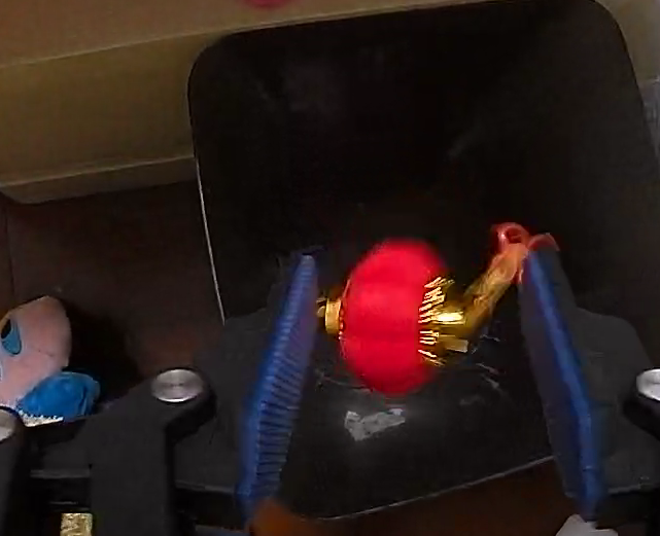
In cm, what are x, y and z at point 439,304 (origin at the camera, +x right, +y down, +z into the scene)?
(1.8, 0.6, 10.4)

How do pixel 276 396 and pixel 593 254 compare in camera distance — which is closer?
pixel 276 396

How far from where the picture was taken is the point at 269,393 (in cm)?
8.9

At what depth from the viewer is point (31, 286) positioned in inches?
17.88

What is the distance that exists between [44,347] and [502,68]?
0.32 m

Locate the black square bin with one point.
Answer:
[422,122]

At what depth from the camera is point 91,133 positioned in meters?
0.34

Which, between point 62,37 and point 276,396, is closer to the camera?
point 276,396

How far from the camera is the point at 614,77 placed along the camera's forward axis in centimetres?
24.8

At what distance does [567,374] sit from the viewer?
0.281 ft

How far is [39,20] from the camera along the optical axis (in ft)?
0.76

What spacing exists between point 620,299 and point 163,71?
22.1cm

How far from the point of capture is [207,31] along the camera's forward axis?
237 mm

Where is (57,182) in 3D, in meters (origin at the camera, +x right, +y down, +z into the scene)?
(-0.195, -0.051, 0.421)

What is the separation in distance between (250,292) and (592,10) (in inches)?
7.61

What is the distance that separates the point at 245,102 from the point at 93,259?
27.1 centimetres

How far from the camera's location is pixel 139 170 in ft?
1.40

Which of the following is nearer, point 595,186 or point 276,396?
point 276,396
